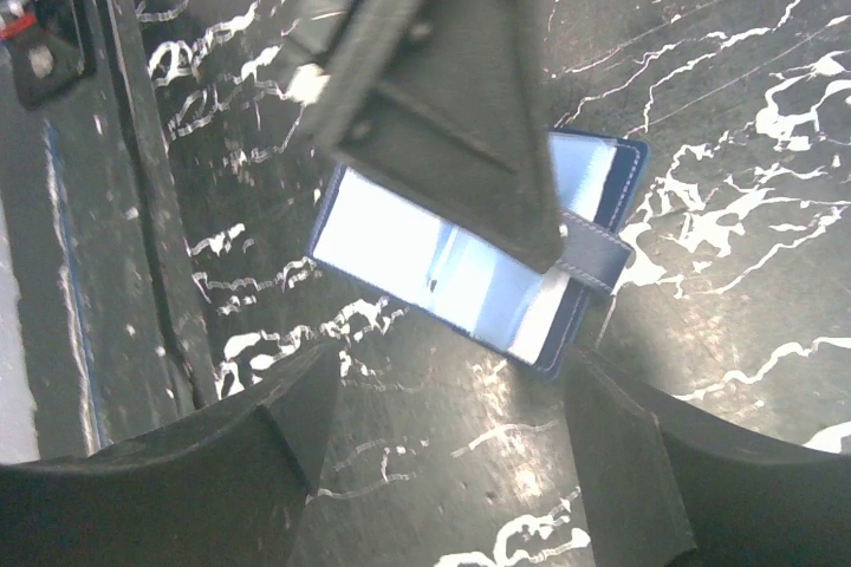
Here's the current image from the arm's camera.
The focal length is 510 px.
Q: By how much should the gripper move forward to bring its tips level with the blue wallet?
A: 2.2 in
Q: Are the gripper and the blue wallet aligned to within 2 in?
A: No
